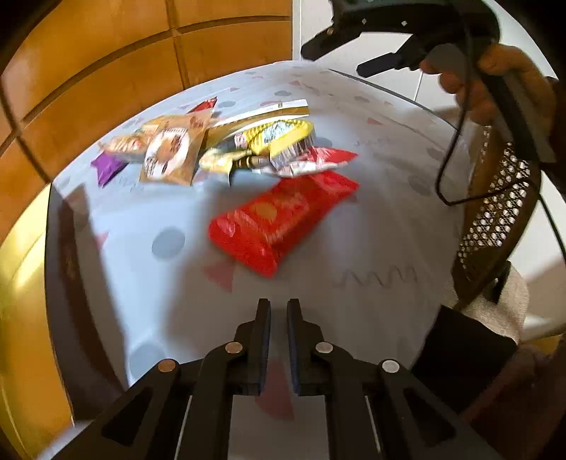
1. Give the depth of the point at (127, 312) relative to the camera.
Approximately 13.5 centimeters.
2. Is the point at (368, 185) out past 49 centimeters from the camera? Write 1 for yes and 0 for no.
0
3. Need the farther of the point at (124, 363) and the point at (247, 139) from the camera.
The point at (247, 139).
4. distance camera the point at (406, 362)
Approximately 11.4 centimeters.
5. Where along the depth axis is the point at (288, 242), counting from the camera?
Approximately 15.0 centimeters.
6. Length of the straight line joining the point at (288, 242) and the point at (368, 185)?
Approximately 11.1 centimeters.
